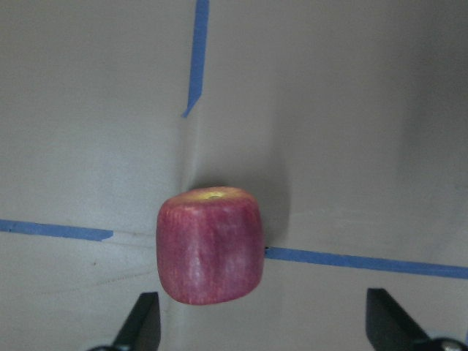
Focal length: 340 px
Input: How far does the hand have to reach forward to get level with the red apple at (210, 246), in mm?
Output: 42 millimeters.
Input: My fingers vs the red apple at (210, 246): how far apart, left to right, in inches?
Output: About 1.1 inches to the left, I think.
